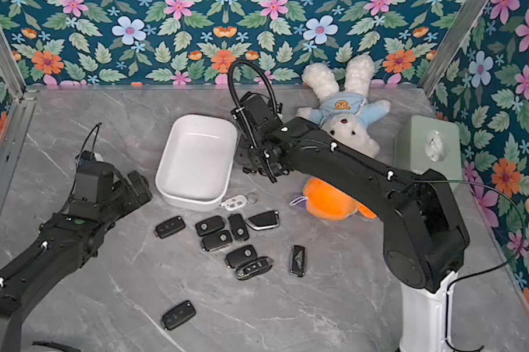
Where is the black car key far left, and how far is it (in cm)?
(164, 229), 94.1 cm
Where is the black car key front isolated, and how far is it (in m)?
(181, 313), 0.827 m
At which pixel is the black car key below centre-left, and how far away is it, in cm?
(219, 239), 92.6 cm
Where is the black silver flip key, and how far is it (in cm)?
(261, 221), 95.8 cm
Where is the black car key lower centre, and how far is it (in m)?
(238, 257), 0.907 m
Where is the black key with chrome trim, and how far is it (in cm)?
(252, 270), 87.5 cm
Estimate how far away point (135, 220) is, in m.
0.970
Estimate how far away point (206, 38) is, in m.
1.142
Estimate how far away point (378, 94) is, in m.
1.214
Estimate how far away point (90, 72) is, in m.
1.228
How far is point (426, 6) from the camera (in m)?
1.062
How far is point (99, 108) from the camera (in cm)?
117.7
